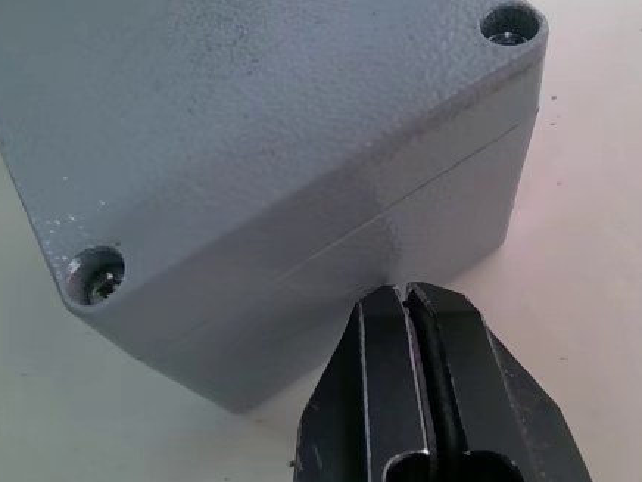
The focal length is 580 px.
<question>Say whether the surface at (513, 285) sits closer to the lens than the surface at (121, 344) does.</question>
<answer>no</answer>
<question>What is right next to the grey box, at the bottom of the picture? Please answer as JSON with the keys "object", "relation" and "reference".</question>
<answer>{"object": "black gripper", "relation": "next to", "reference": "grey box"}</answer>
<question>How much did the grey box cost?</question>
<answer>I can't tell the price of the grey box from a photo.</answer>
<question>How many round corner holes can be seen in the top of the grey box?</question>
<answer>Two round corner holes can be seen in the top of the grey box.</answer>
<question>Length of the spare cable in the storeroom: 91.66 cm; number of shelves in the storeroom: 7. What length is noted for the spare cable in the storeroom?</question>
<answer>91.66 cm</answer>
